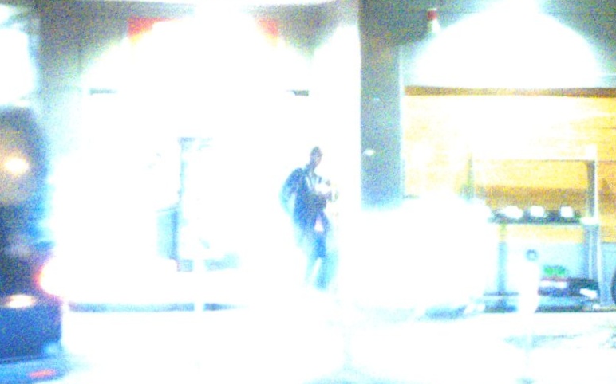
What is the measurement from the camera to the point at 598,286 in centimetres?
1462

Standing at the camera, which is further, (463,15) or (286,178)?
(463,15)

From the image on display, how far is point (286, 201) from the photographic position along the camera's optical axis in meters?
13.9

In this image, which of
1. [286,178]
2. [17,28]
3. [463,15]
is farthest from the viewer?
[17,28]

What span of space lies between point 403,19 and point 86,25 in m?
3.80

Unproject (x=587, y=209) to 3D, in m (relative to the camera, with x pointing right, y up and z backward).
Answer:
(3.25, -0.19, -15.01)

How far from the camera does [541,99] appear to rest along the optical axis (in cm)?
1497

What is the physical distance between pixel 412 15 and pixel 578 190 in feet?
9.06

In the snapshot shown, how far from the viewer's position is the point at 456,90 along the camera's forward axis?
14.8m

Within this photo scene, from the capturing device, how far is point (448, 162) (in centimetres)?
1483

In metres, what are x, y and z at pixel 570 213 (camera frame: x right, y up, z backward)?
(3.02, -0.23, -14.85)

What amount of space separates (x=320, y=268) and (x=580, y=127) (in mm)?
3532

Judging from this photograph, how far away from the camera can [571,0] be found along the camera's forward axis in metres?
15.0

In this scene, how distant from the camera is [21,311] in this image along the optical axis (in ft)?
23.2

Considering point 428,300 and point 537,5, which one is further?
point 537,5

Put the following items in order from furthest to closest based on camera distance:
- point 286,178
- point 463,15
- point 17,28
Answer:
point 17,28 > point 463,15 > point 286,178

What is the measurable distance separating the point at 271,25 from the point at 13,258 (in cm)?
893

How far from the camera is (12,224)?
7.13m

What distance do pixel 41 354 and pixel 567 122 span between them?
9.17 metres

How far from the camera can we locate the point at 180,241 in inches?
710

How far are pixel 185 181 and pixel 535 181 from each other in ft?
17.7

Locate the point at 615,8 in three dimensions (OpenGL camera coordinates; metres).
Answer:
(3.59, 2.04, -15.02)
